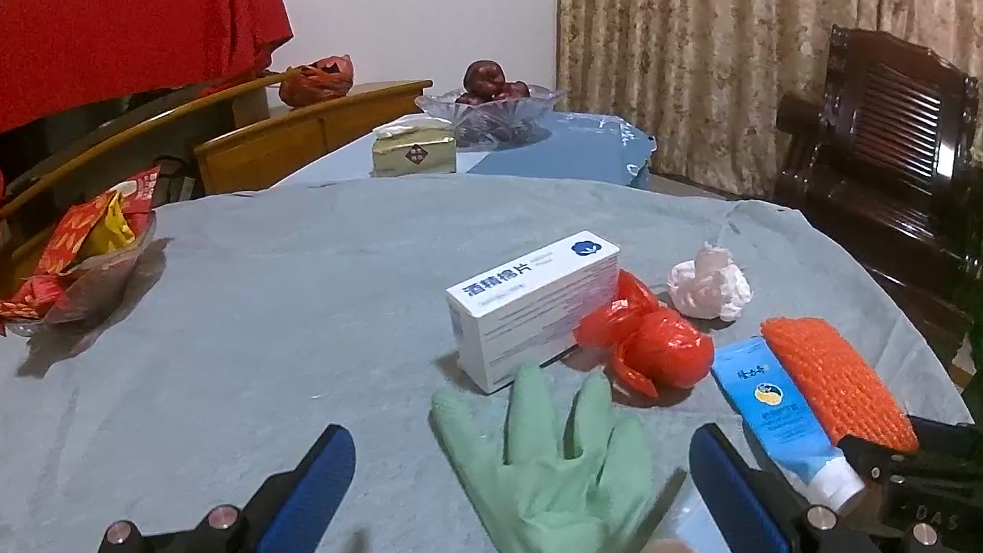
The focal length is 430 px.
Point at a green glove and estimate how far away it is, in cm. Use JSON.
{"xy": [555, 471], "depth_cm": 17.3}
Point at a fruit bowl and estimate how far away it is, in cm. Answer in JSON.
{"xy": [492, 110], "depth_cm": 62.8}
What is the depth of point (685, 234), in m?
0.390
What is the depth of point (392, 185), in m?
0.516
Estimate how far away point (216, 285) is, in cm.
35.1
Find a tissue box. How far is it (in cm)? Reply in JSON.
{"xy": [413, 151], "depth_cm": 54.2}
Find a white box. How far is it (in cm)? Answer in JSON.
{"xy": [534, 304], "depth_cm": 22.5}
